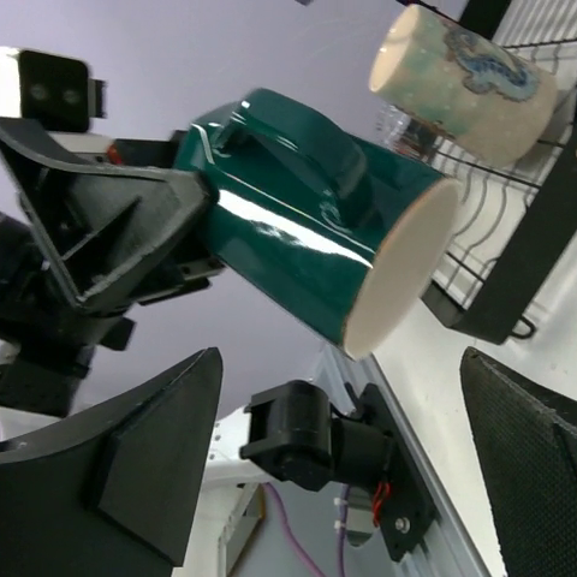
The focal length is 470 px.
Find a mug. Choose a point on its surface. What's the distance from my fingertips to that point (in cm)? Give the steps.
Where the fingertips would meet: pixel (338, 352), depth ~ 14.9 cm
Mug: pixel (486, 99), depth ~ 37.7 cm
Forward = object depth - fingertip depth = 37.7 - 14.9 = 22.8 cm
Right of the fingertips ~ 11.7 cm
Down from the fingertips ~ -17.6 cm
Total distance = sqrt(forward**2 + right**2 + down**2) = sqrt(22.8**2 + 11.7**2 + (-17.6)**2) = 31.1 cm
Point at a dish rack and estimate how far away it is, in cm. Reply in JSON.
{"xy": [542, 207], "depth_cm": 32.2}
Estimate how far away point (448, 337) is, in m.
0.48
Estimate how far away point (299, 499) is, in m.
0.67
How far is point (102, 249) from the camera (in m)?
0.21
